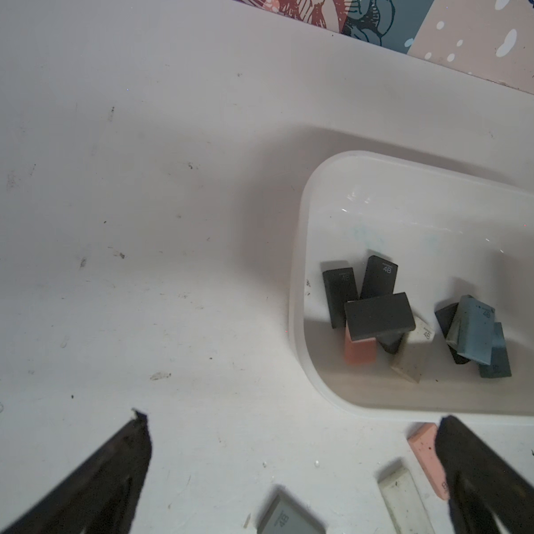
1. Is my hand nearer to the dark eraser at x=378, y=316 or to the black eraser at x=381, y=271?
dark eraser
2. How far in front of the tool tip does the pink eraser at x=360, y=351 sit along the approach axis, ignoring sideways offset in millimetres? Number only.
112
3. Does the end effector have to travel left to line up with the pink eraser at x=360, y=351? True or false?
False
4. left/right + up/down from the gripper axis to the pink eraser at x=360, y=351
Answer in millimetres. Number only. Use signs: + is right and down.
[54, 72]
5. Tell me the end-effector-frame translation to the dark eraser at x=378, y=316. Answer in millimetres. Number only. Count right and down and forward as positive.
[63, 39, 109]
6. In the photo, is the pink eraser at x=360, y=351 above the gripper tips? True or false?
True
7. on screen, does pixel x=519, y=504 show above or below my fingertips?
Below
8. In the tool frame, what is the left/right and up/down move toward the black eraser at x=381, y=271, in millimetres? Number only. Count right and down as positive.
[78, 34]
